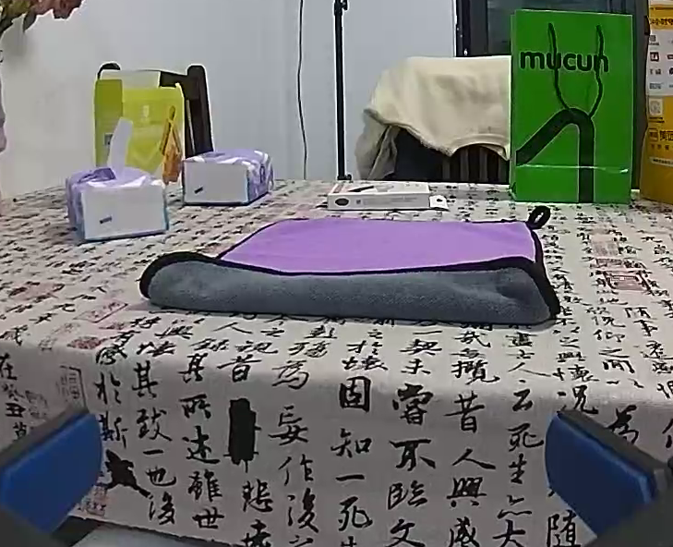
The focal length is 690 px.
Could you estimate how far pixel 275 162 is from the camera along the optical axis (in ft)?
7.09

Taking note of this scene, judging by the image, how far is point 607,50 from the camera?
85.9 centimetres

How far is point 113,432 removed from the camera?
1.368 feet

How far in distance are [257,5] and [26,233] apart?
147.7cm

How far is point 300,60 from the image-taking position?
7.239 ft

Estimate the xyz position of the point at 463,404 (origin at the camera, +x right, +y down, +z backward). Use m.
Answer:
(0.067, 0.069, -0.352)

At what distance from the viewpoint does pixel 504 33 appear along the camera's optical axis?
91.83 inches

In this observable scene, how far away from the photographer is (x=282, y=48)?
2.19 meters

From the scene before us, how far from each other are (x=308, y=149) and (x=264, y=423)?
1.97m

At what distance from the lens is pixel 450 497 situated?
1.209 ft

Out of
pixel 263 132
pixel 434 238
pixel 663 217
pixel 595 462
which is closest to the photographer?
pixel 595 462

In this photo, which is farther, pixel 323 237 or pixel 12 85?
pixel 12 85

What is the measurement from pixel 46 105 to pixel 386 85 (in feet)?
3.04

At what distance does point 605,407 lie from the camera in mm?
334

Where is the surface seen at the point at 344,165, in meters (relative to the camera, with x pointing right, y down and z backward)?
(0.028, -0.359, -2.279)

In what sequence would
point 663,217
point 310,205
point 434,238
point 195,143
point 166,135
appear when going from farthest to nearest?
point 195,143, point 166,135, point 310,205, point 663,217, point 434,238

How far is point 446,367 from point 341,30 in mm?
1965

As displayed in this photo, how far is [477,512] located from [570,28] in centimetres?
72.7

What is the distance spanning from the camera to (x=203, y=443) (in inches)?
15.72

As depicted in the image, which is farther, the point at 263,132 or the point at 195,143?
the point at 263,132

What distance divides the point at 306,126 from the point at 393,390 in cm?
198.6

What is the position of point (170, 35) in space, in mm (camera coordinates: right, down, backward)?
(-409, -582, -1582)

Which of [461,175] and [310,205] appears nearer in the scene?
[310,205]
